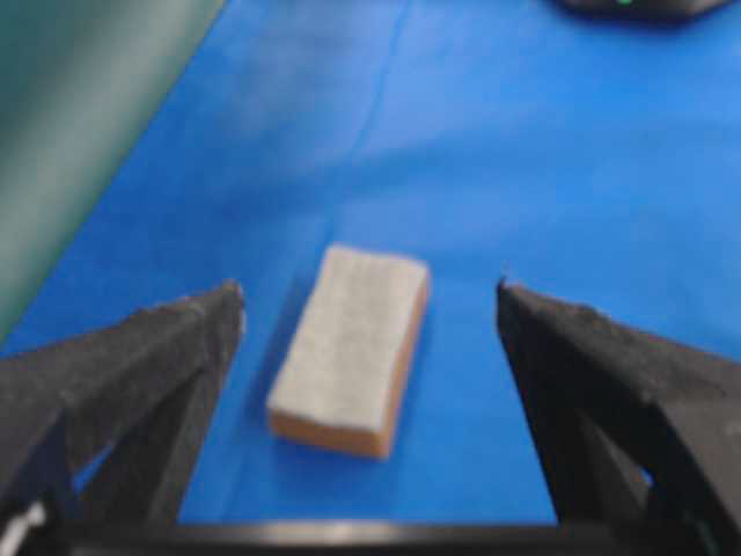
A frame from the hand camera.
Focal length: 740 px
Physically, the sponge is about 100mm in length.
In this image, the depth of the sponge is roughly 339mm.
